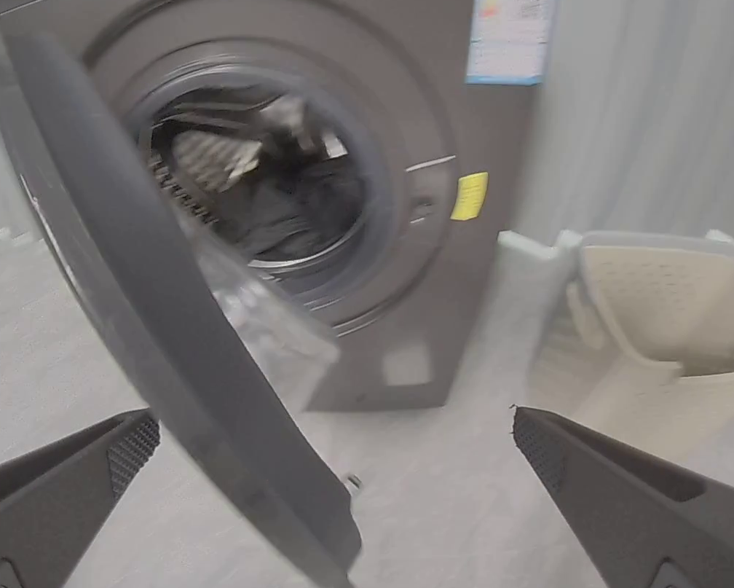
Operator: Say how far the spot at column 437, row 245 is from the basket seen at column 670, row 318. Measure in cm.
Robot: approx. 58.5 centimeters
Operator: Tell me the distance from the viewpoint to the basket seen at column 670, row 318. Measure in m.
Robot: approx. 0.661 meters
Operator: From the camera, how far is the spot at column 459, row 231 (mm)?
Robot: approx. 420 millimeters
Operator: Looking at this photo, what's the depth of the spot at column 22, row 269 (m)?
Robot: approx. 0.952 meters
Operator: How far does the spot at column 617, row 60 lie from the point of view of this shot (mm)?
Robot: approx. 690 millimeters
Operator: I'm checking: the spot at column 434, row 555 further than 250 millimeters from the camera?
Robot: yes
